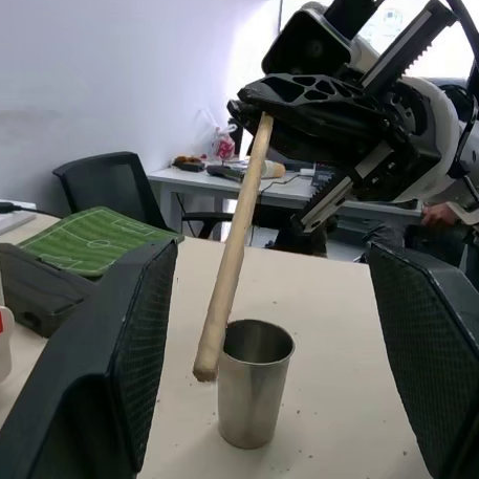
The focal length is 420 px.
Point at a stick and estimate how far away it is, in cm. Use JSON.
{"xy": [205, 368], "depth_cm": 7.9}
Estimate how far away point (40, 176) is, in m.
0.931
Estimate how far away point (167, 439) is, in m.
0.313
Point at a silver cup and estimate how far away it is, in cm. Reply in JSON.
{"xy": [257, 352], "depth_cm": 33.9}
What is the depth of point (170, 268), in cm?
9.6
